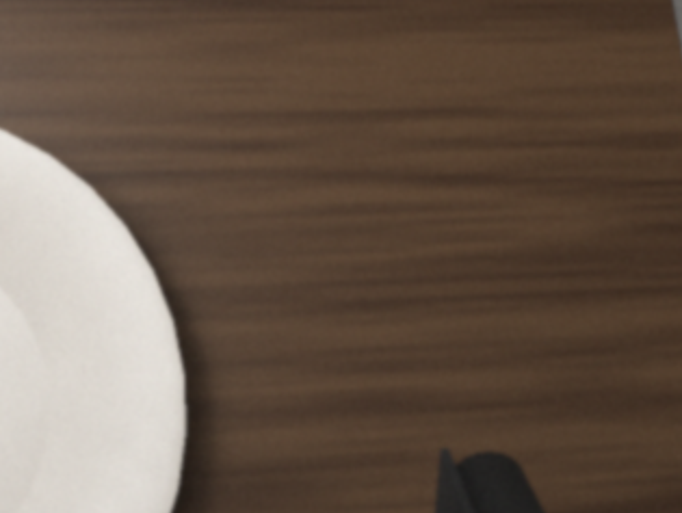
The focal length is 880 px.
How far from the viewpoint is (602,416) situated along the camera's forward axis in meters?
0.264

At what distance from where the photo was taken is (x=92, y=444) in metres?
0.220

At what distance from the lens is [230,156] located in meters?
0.249

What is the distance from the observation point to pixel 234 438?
0.238 meters

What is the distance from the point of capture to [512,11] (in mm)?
278
